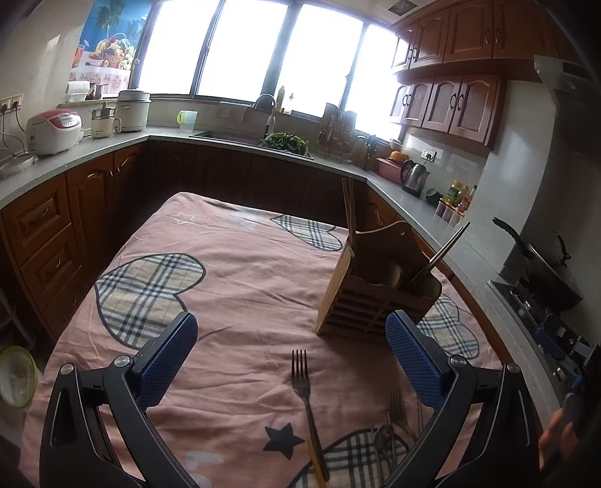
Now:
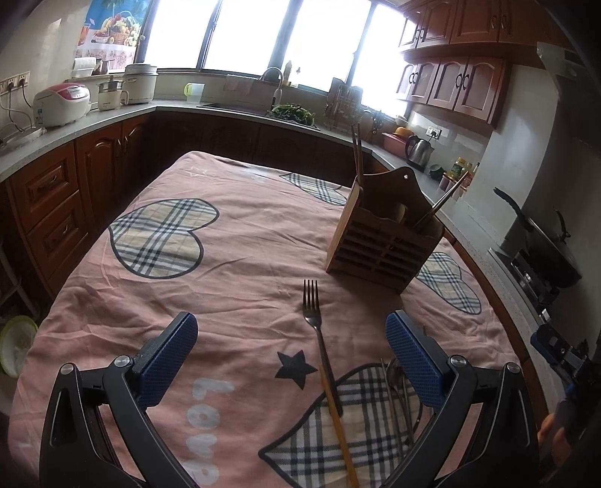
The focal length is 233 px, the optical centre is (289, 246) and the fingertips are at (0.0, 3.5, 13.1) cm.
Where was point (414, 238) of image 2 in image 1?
[409, 301]
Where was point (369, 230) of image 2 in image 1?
[361, 297]
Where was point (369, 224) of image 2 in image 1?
[361, 291]
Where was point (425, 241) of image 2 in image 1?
[420, 302]
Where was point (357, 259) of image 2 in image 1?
[349, 323]
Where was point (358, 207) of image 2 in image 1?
[350, 275]
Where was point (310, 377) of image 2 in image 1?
[297, 448]
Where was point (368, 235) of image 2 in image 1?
[360, 301]
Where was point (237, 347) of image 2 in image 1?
[226, 424]
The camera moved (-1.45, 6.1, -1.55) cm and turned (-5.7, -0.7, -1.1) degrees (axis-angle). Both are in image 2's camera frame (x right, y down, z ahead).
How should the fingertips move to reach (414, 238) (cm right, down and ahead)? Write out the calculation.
Match in image 1: (409, 301)
Lens distortion: too large to triangulate
Estimated depth ≈ 29.8 cm
Right of the camera ≈ 17.9 cm
Down from the camera ≈ -1.1 cm
Offset = (right, down, depth) - fingertips = (17.9, -1.1, 29.8) - (0.0, 3.5, 13.1) = (17.9, -4.6, 16.7) cm
Between the fingers? no
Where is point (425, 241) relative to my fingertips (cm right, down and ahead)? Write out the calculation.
Match in image 1: (420, 302)
Lens distortion: too large to triangulate
Estimated depth ≈ 29.8 cm
Right of the camera ≈ 19.9 cm
Down from the camera ≈ -0.7 cm
Offset = (right, down, depth) - fingertips = (19.9, -0.7, 29.8) - (0.0, 3.5, 13.1) = (19.9, -4.2, 16.7) cm
Between the fingers? no
